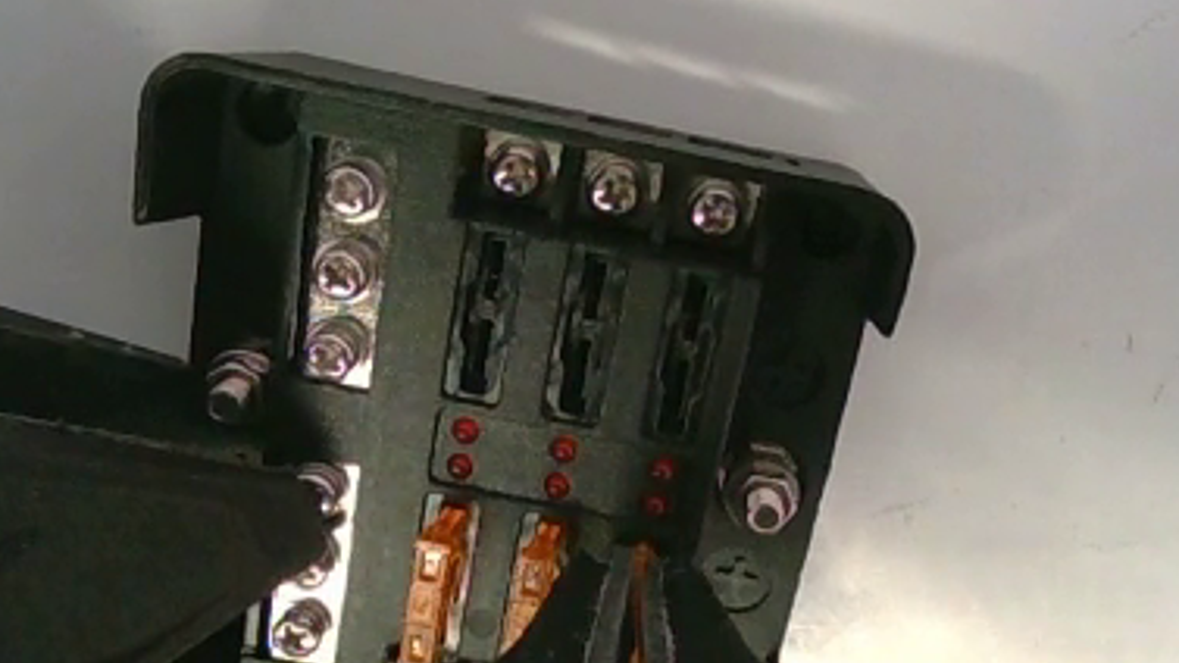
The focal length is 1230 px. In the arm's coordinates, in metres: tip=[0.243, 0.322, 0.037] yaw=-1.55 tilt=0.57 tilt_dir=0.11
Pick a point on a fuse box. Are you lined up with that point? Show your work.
Fuse box: pixel (539, 408)
Spot straight below the gripper: (631, 485)
Error right in the image ≈ -0.010 m
Error up in the image ≈ 0.019 m
Image right, in the arm's axes = (cos(yaw), sin(yaw)) = (cos(-1.55), sin(-1.55)) = (0.021, -1.000)
Image up, in the arm's axes = (-sin(yaw), cos(yaw)) = (1.000, 0.021)
Move = error right × image right + error up × image up = -0.010 × (0.021, -1.000) + 0.019 × (1.000, 0.021) = (0.019, 0.010) m
Target = tip + move = (0.243, 0.322) + (0.019, 0.010) = (0.262, 0.332) m
Length of the move = √(0.019² + 0.010²) = 0.021 m
Lined up (within 0.02 m)? 0.021 ≥ 0.02, so no
